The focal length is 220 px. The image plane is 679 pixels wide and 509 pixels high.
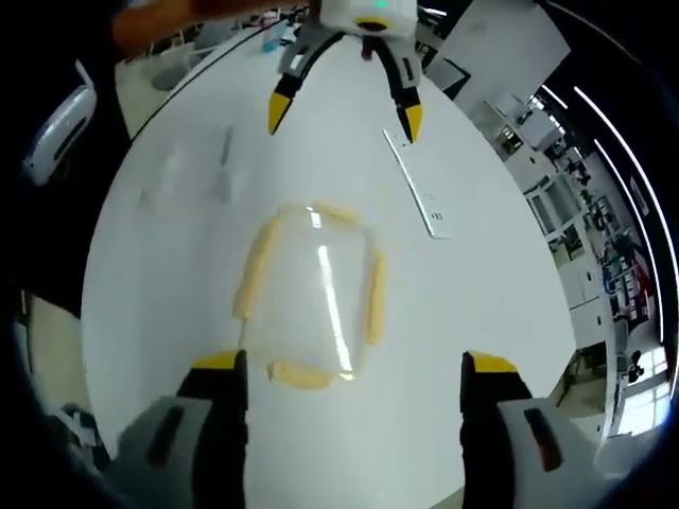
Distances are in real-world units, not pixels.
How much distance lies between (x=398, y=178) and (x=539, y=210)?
1946 millimetres

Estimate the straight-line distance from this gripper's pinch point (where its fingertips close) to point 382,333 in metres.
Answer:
0.14

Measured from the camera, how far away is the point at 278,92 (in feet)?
0.52

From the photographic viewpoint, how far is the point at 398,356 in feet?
0.82

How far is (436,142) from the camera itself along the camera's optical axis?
52.4 cm

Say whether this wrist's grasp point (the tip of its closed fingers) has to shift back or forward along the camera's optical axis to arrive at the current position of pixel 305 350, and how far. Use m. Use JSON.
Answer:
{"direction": "forward", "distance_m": 0.093}

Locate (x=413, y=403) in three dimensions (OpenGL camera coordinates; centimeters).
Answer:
(7.7, -18.2, -22.8)

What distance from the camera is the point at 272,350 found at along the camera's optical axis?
0.21m

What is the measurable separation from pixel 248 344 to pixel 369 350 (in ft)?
0.44

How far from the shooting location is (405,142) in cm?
46.1

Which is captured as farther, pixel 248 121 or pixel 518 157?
pixel 518 157

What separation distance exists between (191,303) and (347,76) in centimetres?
77.8

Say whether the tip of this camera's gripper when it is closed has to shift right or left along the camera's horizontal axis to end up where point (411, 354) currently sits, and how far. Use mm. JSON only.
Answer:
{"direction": "right", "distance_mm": 64}

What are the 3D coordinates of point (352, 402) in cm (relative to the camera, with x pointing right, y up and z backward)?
(0.2, -16.0, -21.0)

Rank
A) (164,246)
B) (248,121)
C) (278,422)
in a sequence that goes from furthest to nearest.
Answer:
(248,121), (164,246), (278,422)

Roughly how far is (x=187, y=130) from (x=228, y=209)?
0.23m

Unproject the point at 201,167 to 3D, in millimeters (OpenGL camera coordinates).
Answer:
(-231, 140, -267)

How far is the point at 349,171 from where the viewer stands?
0.35m

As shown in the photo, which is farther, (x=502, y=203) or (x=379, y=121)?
(x=502, y=203)

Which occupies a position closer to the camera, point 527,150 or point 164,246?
point 164,246

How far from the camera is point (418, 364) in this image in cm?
25.3

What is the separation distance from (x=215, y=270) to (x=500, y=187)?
75.4cm

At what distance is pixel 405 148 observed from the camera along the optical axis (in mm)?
448

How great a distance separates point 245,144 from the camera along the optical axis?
0.31 m

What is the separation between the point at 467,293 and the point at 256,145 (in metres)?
0.43

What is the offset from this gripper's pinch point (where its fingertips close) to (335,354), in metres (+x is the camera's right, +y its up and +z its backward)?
(-0.028, -0.051, -0.101)

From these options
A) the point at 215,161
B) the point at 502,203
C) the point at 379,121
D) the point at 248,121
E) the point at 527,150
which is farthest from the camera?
the point at 527,150
